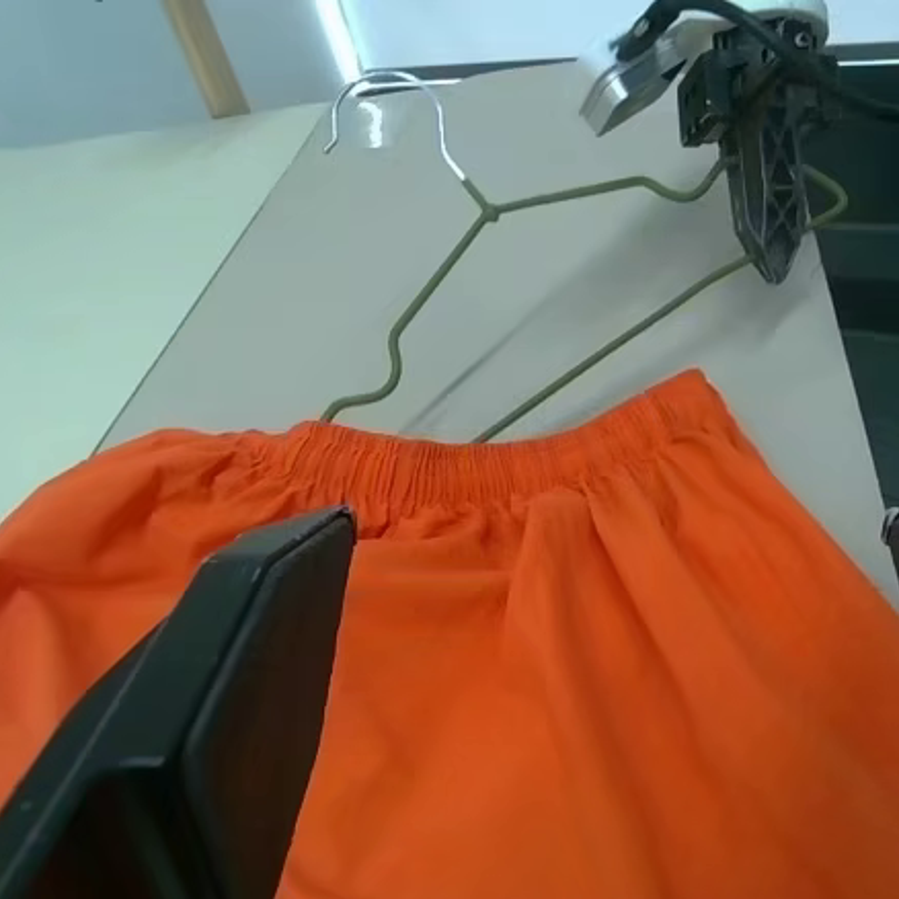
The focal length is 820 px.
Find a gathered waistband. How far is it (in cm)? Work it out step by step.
Pixel: (356, 466)
Opposite edges: (288, 478), (729, 416)
Size in pixels = √((729 - 288)² + (478 - 416)²) = 445 px
Physical size ≈ 18.4 cm
Depth = focal length · physical size / size in pixels = 820 · 18.4 / 445 = 33.9 cm
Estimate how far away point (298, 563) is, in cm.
8.2
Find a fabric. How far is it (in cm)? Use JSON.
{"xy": [631, 709], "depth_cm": 25.6}
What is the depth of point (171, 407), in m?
0.450
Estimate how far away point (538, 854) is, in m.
0.235
